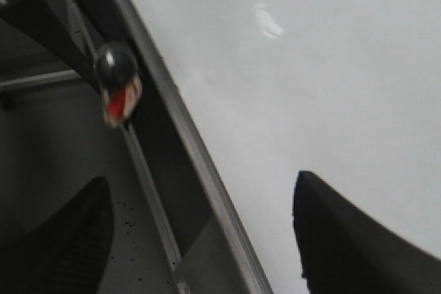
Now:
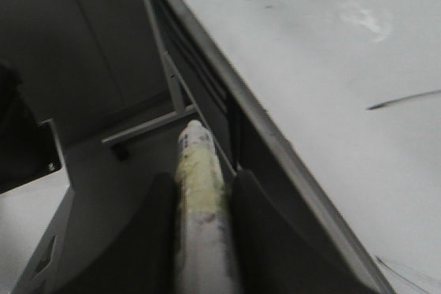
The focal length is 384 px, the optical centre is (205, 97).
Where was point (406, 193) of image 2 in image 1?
[260, 133]
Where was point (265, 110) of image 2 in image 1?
[161, 57]
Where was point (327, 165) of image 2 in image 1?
[204, 108]
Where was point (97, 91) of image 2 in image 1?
out of view
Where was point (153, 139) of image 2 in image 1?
[46, 94]
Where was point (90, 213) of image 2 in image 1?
out of view
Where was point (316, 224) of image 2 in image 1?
[186, 157]
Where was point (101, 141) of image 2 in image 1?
out of view
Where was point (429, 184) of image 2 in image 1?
[278, 127]
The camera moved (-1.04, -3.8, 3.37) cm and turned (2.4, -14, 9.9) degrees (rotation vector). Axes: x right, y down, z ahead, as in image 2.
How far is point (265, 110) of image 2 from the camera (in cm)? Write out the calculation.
Match in image 1: (161, 57)
Lens distortion: small
Corrected for the turn = (161, 57) rotated by (-2.4, 14, -9.9) degrees = (250, 73)
Parallax in y = 73 − 110 = -37 px
Pixels from centre = 73 − 97 = -24 px
Depth = (focal length × move down − pixels from centre × move ahead) / parallax = (384 × (-3.8) − (-24) × 3.37) / (-37) = (-1459.2 − (-80.88)) / (-37) = -1378.32 / (-37) = 37.3 cm
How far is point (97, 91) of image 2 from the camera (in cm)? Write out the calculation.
Match in image 1: out of view, so can't triangulate
Estimated depth ≈ 115.6 cm
